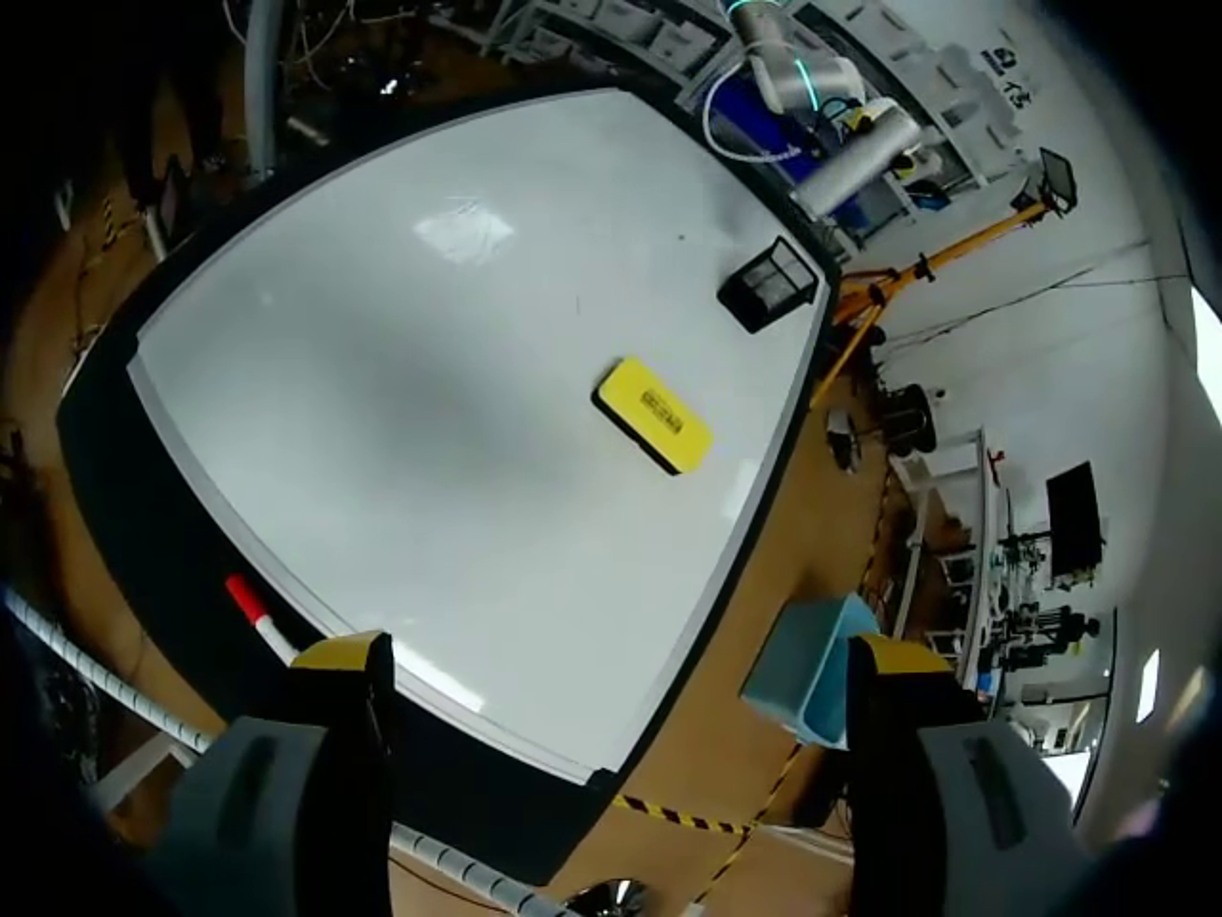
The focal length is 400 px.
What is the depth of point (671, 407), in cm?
35.3
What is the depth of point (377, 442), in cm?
25.0
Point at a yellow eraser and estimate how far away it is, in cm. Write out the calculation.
Location: (631, 396)
Edge pixels: (608, 374), (701, 459)
Size in pixels = sqrt((701 - 608)^2 + (459 - 374)^2) = 126 px
Physical size: about 11.1 cm
Depth = focal length * physical size / size in pixels = 400 * 11.1 / 126 = 35.2 cm
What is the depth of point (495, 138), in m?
0.358
